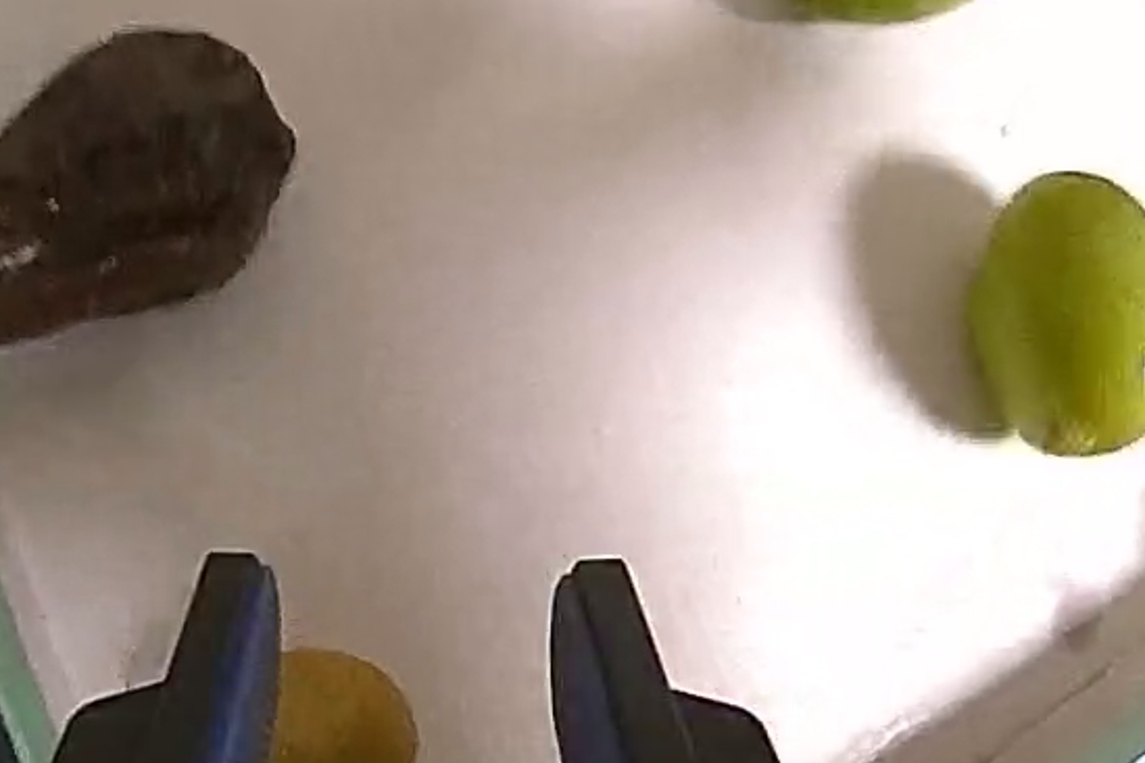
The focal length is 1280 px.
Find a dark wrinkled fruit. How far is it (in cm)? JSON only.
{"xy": [130, 184], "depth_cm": 16.2}
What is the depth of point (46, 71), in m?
0.192
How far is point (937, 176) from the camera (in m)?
0.228
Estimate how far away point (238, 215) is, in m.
0.167
